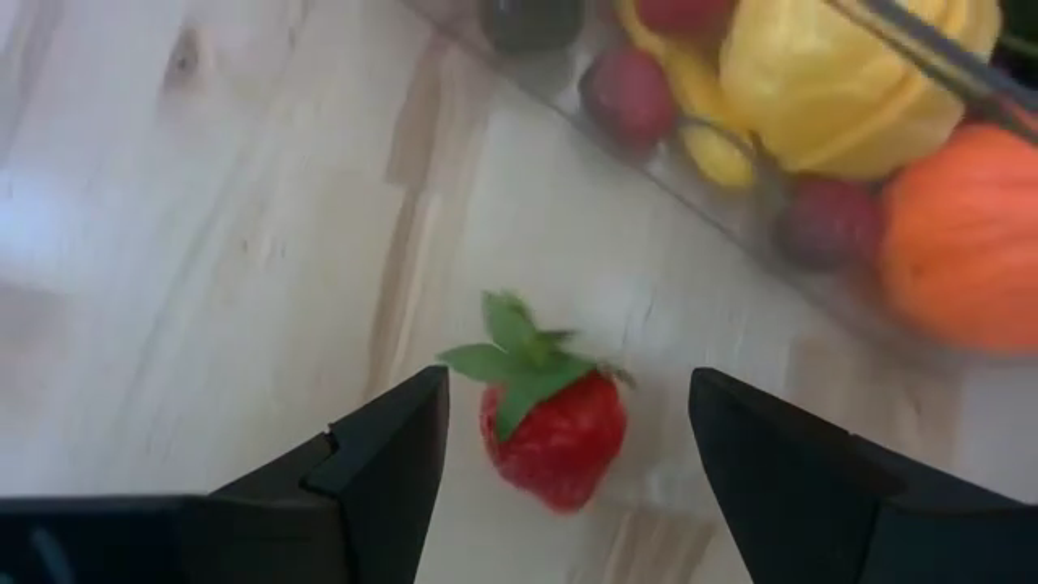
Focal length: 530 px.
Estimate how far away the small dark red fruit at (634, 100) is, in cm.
13.6
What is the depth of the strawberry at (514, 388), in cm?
12.5
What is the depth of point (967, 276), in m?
0.101
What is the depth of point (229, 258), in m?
0.133
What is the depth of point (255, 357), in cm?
13.0
